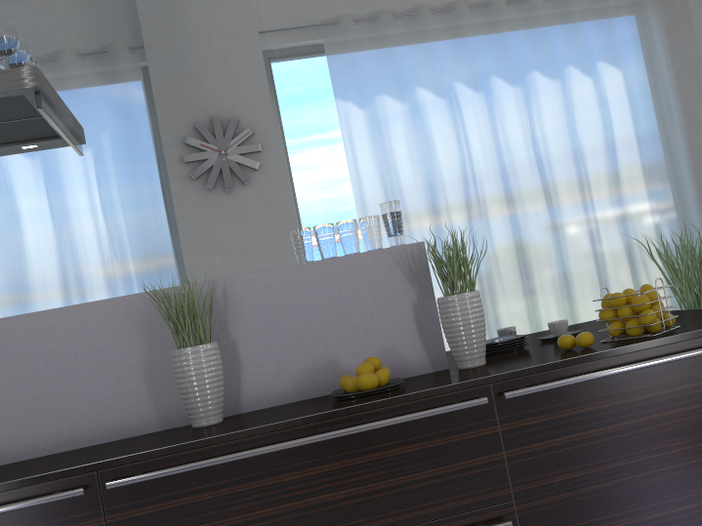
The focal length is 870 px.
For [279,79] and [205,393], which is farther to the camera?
[279,79]

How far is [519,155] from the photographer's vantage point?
614 cm

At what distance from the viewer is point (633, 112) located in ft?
20.5

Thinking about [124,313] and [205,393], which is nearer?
[205,393]

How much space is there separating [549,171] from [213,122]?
7.84ft

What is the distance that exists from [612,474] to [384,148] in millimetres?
3812

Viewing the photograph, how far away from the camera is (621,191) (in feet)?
20.5

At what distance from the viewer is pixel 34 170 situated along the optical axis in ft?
18.5

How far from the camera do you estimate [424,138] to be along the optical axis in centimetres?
606

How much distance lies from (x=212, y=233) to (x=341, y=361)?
118 inches

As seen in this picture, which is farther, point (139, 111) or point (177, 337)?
point (139, 111)

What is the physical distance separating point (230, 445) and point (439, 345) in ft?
2.89

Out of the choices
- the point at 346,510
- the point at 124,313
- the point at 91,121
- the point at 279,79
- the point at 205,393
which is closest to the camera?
the point at 346,510

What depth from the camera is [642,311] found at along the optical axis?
269 cm

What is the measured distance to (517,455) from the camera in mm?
2479

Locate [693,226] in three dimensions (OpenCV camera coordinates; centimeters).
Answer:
(229, -24, 567)

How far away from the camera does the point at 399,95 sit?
6.02m

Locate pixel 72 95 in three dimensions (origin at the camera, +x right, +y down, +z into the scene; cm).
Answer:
(-179, -109, 571)

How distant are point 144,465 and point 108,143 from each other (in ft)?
12.6

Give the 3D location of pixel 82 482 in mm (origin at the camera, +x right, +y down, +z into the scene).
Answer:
(-700, 574, 2317)

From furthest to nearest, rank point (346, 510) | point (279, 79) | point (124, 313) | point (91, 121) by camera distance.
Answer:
point (279, 79) → point (91, 121) → point (124, 313) → point (346, 510)

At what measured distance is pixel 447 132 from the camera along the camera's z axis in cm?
605

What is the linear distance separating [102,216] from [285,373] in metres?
3.21
